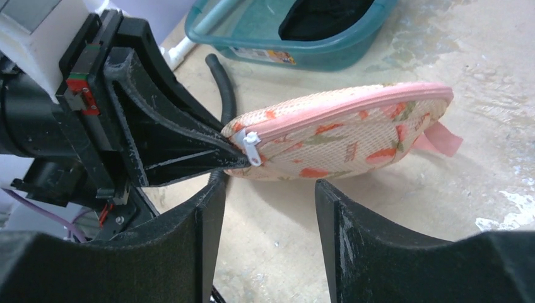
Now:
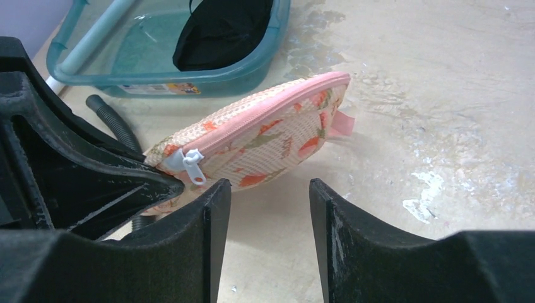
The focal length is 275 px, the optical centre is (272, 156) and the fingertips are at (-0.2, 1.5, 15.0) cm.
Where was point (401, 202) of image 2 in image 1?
[474, 218]
